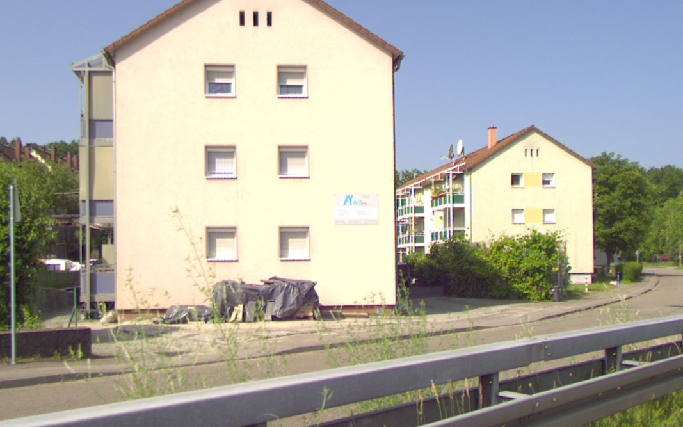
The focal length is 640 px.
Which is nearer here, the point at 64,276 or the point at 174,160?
the point at 174,160

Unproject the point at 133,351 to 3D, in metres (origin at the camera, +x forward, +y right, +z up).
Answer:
(12.66, -4.31, -2.73)

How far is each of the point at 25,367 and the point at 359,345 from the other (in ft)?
23.2

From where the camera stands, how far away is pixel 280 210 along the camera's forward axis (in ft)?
69.0

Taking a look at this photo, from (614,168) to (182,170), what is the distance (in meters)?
61.6

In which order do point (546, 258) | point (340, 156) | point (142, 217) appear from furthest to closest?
point (546, 258), point (340, 156), point (142, 217)

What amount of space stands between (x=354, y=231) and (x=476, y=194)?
28.7 meters

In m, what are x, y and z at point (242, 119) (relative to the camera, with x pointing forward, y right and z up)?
(21.01, -3.28, 2.99)

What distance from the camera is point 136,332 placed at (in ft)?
54.1

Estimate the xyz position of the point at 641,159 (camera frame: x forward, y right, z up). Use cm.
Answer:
(7231, 3167, 546)

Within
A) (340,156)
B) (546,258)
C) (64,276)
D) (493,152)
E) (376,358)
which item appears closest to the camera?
(376,358)

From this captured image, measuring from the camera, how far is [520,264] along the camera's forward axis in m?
30.1

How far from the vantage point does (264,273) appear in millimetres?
20802

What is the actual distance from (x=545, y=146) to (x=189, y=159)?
35392mm

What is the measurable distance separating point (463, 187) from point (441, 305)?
24524 mm

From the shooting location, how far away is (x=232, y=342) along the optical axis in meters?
14.1

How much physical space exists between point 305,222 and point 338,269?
74.6 inches

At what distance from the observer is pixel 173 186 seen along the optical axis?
20.4m

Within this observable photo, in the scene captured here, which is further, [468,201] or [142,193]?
[468,201]

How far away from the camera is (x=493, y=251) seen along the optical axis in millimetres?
31210

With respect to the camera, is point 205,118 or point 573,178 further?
point 573,178

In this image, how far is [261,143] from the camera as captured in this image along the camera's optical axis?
2107 cm

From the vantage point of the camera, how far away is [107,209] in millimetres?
21381
